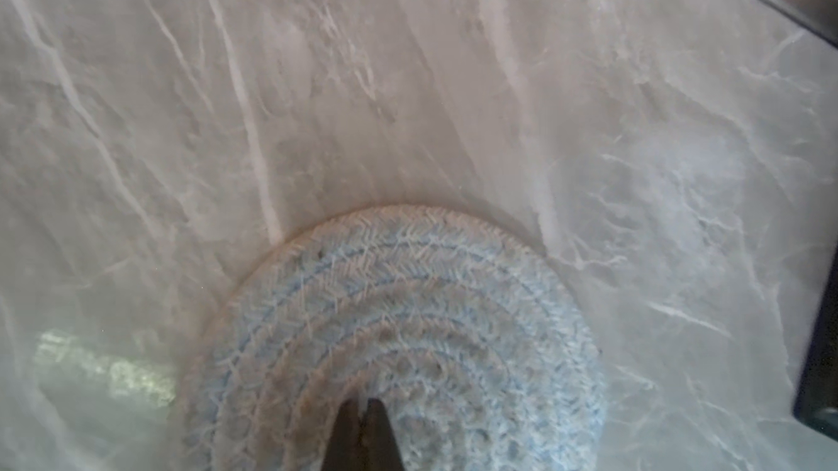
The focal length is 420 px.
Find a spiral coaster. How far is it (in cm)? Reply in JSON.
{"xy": [404, 307], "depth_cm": 10.7}
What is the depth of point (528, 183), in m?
0.117
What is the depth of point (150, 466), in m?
0.097
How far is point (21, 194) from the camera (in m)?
0.095
